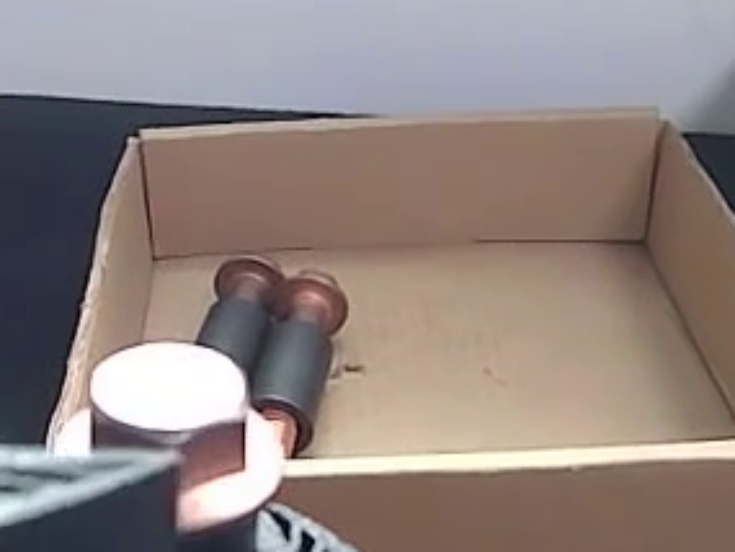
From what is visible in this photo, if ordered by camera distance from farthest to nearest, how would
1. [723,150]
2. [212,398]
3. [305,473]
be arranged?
[723,150], [305,473], [212,398]

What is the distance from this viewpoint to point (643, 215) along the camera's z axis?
363mm

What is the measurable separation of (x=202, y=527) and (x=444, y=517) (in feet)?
0.399

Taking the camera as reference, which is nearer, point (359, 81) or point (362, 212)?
point (362, 212)

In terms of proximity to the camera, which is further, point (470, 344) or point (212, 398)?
point (470, 344)

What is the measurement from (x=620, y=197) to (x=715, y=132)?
96 mm

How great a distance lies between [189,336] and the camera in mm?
323

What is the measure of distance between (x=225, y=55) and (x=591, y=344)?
19.5 cm

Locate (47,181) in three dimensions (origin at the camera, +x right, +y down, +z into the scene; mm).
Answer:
(-113, -34, 409)

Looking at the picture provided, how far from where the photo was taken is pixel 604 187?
1.178 feet

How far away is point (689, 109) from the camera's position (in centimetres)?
43.7

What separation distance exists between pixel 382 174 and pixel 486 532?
0.148 m

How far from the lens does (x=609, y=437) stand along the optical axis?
290mm

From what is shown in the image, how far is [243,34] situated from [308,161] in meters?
0.112

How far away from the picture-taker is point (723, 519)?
233mm

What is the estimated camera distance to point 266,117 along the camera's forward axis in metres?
0.450

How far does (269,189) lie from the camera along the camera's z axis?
350 millimetres

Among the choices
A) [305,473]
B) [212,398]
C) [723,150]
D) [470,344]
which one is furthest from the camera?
[723,150]

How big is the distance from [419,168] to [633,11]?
0.115m

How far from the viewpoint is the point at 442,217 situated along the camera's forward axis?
0.361 metres

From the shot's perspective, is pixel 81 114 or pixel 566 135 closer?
pixel 566 135

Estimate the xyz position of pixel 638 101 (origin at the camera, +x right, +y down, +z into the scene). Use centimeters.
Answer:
(9.3, -6.1, 43.7)

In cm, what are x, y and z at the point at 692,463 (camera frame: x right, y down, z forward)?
(5.8, 3.4, 22.5)
